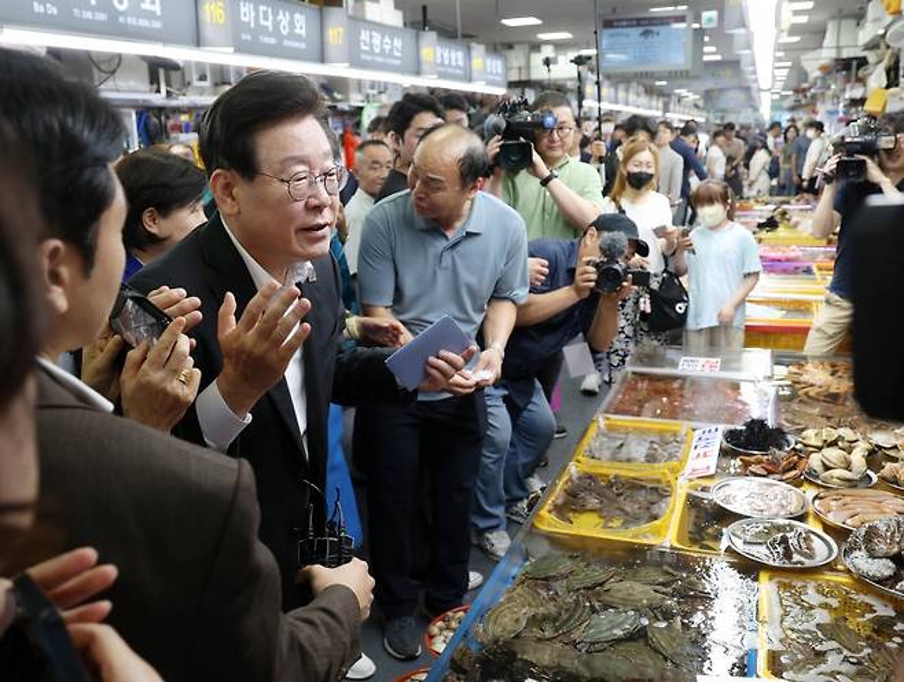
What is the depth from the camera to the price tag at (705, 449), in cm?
286.6
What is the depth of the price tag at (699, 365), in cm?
379.4
